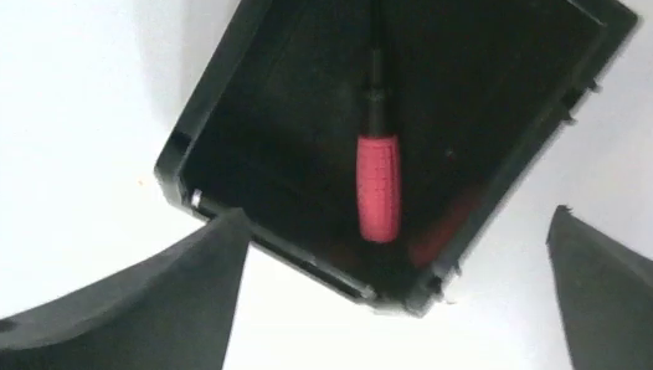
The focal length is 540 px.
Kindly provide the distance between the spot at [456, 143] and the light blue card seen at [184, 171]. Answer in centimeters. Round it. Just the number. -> can't see any light blue card
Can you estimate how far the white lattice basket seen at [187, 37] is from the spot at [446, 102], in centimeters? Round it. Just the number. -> not in this picture
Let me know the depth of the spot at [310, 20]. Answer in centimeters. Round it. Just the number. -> 25
